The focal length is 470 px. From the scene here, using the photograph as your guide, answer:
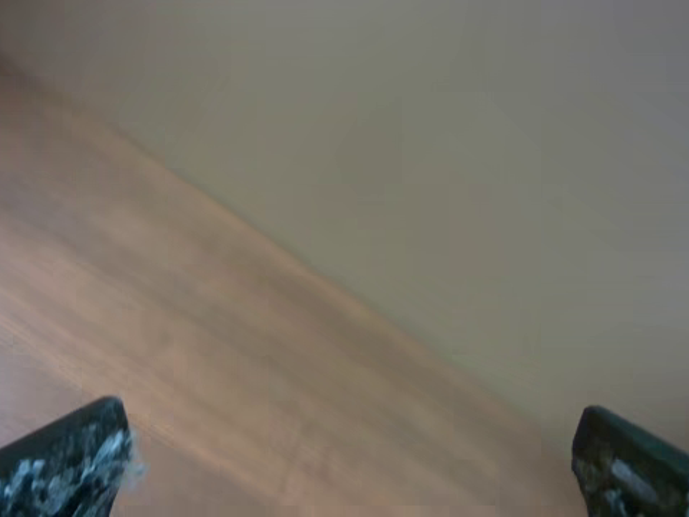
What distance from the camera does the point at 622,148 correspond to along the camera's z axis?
23.39 inches

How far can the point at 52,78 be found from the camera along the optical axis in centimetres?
66.9

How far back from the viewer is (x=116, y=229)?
52.9 cm

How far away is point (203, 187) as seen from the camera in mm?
707

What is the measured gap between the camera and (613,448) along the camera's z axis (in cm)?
8.0

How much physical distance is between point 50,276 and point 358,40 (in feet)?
1.443

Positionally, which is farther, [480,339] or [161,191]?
[480,339]

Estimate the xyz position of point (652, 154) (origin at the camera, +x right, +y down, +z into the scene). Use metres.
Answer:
(0.402, -0.136, 0.592)

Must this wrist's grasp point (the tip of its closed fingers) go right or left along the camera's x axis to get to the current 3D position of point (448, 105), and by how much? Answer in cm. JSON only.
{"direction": "right", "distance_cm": 13.5}

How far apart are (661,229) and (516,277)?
205 millimetres

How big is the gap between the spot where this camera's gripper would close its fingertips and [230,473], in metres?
0.341

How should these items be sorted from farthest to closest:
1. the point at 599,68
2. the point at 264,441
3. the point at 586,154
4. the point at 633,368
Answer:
the point at 633,368 → the point at 586,154 → the point at 599,68 → the point at 264,441

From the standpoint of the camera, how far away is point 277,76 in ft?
2.051

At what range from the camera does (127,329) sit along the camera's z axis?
0.435m

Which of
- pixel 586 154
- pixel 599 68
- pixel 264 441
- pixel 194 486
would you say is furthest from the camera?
pixel 586 154

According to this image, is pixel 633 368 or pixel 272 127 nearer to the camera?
pixel 272 127

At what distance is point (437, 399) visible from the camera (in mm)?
659

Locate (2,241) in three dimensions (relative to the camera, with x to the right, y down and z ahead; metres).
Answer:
(-0.308, -0.015, 0.424)

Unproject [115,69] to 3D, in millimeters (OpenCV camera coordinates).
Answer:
(-318, -263, 653)

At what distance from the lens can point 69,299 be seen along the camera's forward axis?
42.2cm

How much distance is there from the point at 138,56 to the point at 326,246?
1.212 ft

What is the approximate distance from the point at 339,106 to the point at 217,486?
473 mm

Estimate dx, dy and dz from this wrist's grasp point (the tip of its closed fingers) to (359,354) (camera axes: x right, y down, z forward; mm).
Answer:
(19, 95, 534)

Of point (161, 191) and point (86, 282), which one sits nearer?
point (86, 282)

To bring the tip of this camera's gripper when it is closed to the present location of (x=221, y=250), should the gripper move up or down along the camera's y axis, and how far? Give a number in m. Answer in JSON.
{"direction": "up", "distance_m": 0.044}

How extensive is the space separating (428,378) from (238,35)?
54.4 cm

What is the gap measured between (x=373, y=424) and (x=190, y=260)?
29.1 cm
